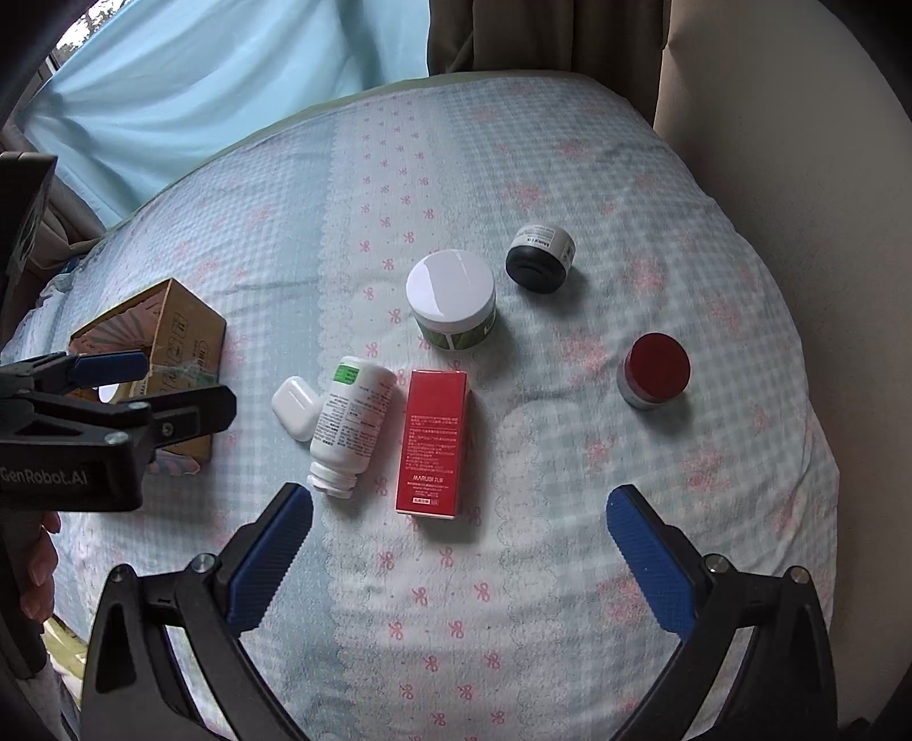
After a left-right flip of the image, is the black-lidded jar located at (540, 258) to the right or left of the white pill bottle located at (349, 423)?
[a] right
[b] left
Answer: b
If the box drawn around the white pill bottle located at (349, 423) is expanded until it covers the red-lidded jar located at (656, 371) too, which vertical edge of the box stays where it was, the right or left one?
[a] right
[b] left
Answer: b
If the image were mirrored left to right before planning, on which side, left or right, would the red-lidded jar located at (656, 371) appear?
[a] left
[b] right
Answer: a
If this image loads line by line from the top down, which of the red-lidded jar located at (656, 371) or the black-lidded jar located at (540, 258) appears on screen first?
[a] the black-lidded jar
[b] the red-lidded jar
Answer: a
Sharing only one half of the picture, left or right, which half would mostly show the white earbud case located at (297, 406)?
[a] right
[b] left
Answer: b
